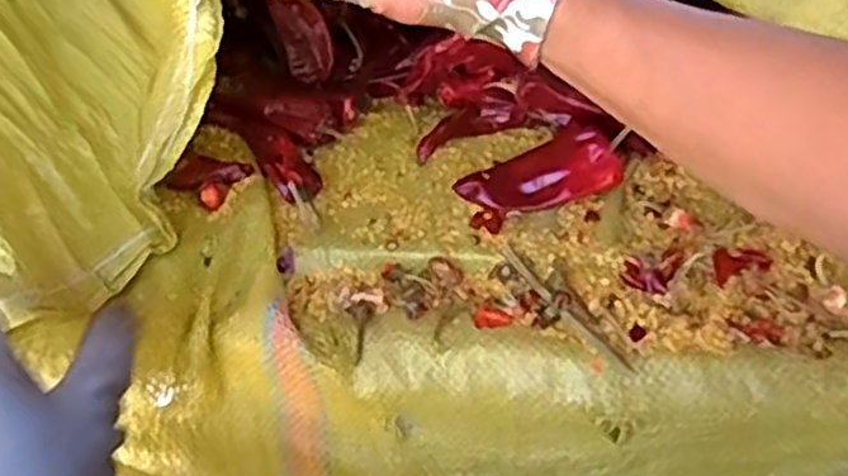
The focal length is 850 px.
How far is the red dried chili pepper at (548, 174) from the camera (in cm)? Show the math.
Opposite edges: (468, 201), (603, 134)
Actual size ≈ 8.8 cm
Size in pixels = √((603 - 468)² + (201 - 134)²) = 151 px
Distance = focal length × actual size / size in pixels = 850 × 8.8 / 151 = 49.5 cm
